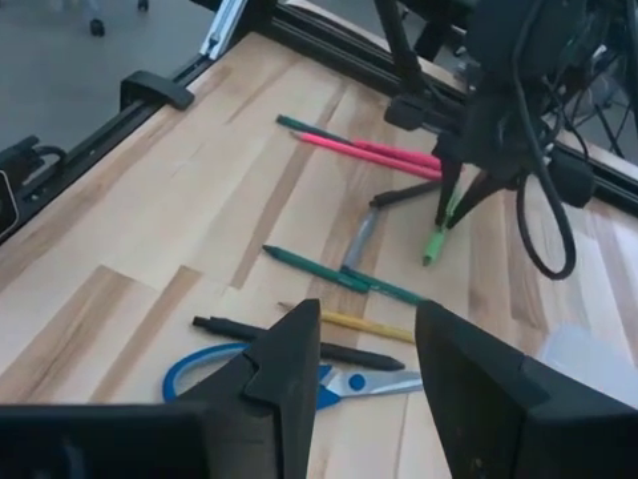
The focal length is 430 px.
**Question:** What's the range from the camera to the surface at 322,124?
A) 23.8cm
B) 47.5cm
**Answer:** B) 47.5cm

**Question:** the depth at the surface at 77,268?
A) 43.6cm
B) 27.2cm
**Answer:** B) 27.2cm

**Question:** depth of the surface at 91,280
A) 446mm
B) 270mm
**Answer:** B) 270mm

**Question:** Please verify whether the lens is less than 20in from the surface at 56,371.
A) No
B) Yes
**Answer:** B) Yes

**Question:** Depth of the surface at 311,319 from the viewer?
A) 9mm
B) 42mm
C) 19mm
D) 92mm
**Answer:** D) 92mm

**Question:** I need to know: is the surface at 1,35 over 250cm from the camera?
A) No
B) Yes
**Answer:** A) No

